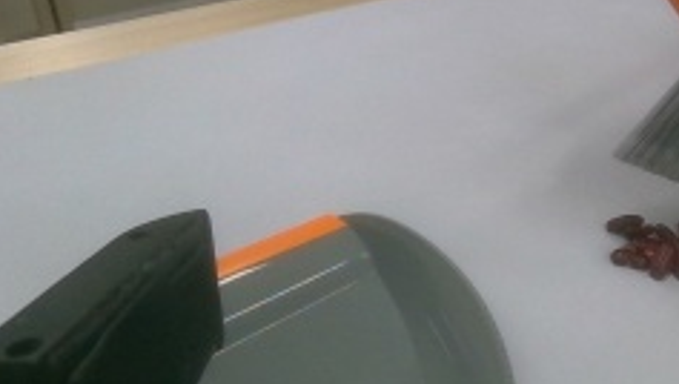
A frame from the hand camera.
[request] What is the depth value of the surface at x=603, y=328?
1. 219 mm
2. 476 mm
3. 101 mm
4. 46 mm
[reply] 1
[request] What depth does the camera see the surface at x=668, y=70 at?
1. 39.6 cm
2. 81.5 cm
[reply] 1
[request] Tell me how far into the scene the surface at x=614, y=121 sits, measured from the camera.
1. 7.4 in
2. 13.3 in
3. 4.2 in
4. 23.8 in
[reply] 2
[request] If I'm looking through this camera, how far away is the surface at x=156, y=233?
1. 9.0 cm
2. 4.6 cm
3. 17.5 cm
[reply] 1
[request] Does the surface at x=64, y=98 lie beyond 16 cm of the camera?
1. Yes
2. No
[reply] 1
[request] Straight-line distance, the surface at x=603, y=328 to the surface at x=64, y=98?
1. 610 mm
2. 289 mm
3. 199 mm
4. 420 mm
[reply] 2
